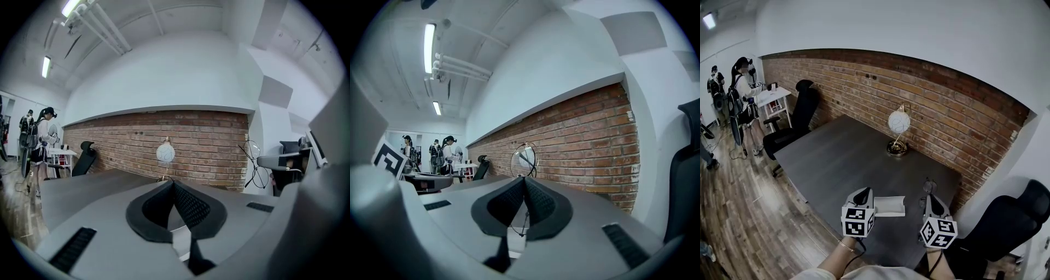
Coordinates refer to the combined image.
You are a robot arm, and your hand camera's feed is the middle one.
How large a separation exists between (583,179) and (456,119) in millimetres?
5464

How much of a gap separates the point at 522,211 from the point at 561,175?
38.4cm

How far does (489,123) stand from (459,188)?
1012 mm

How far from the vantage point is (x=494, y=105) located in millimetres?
1191

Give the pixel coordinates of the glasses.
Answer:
[525, 158]

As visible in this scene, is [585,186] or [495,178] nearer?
[585,186]

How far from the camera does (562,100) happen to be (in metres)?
0.549

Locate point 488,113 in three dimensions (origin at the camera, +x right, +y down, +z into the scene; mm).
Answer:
(-660, -446, 1358)

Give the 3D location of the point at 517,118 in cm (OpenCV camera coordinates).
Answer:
(-8.7, -21.6, 84.1)

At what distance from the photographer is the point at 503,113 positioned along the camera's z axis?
3.222ft

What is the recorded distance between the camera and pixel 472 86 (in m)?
2.064

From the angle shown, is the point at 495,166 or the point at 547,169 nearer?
the point at 547,169

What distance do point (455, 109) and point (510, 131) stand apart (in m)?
3.971

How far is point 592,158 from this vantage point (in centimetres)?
44.1

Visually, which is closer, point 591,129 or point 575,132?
point 591,129

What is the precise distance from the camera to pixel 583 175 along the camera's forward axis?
469mm

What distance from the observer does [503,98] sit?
3.323 feet

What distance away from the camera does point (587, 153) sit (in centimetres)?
46.6
